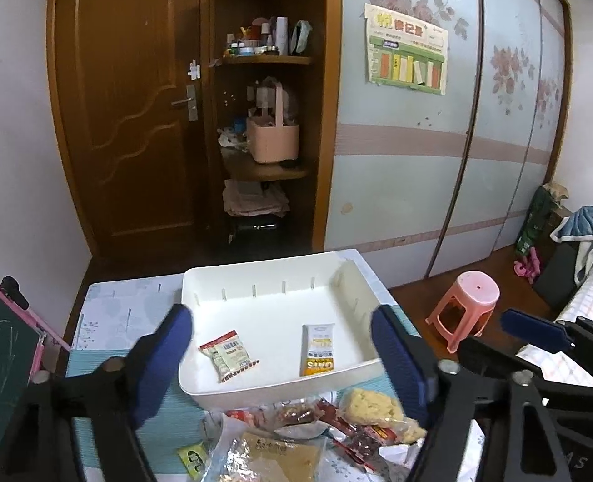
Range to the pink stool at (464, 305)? 41.9in
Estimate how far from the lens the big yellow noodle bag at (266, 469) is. 9.7in
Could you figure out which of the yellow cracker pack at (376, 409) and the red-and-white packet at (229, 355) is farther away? the red-and-white packet
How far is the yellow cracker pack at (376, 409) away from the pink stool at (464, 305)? 38.6in
